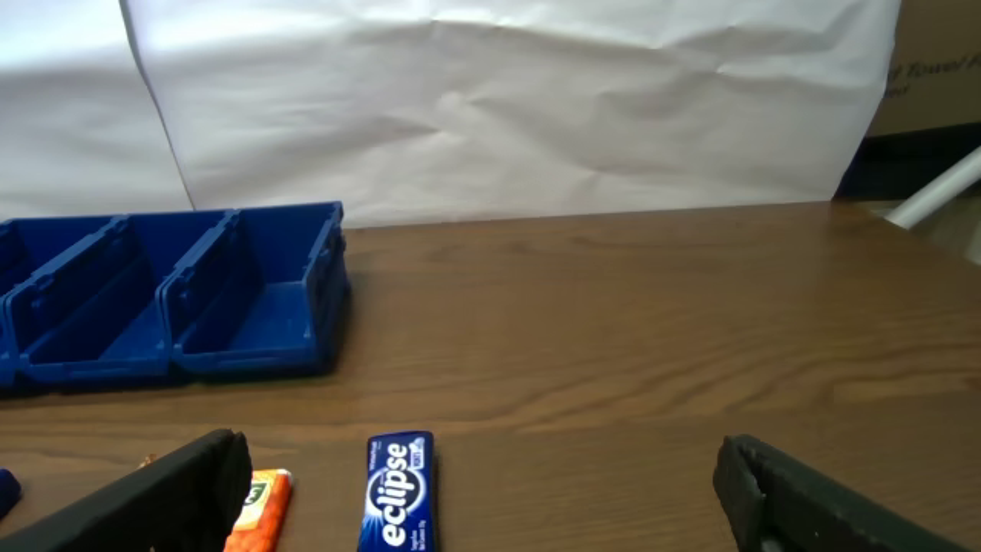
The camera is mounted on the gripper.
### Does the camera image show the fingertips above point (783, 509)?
yes

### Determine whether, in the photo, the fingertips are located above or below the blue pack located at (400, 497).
above

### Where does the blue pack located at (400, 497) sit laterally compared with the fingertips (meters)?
0.047 m left

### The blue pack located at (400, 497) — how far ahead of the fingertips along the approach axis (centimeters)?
10.0 cm

